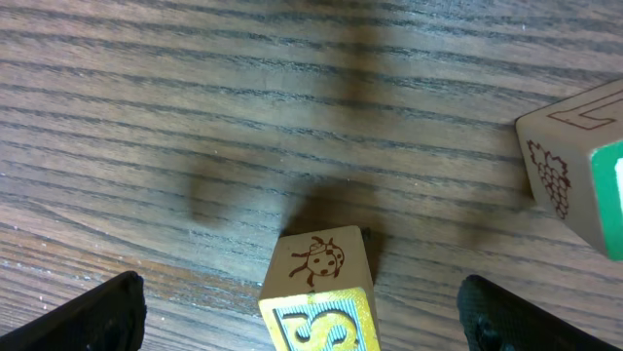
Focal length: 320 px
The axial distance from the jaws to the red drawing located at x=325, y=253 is 0.005 meters.
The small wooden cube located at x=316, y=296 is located 0.015 meters from the end effector's fingertips.
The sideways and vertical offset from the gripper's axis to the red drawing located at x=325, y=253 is 0.005 meters to the right and 0.010 meters up.
